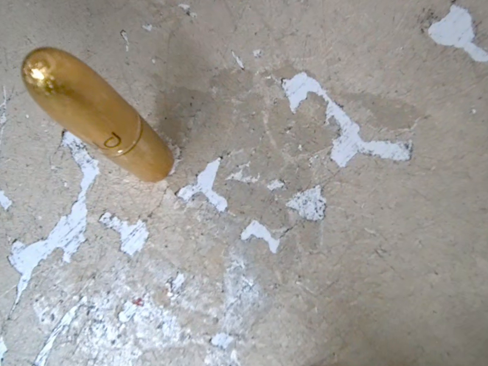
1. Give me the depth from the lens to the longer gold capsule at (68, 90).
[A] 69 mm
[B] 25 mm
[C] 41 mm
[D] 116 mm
D
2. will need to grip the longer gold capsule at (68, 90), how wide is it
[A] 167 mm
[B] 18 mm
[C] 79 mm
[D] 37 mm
B
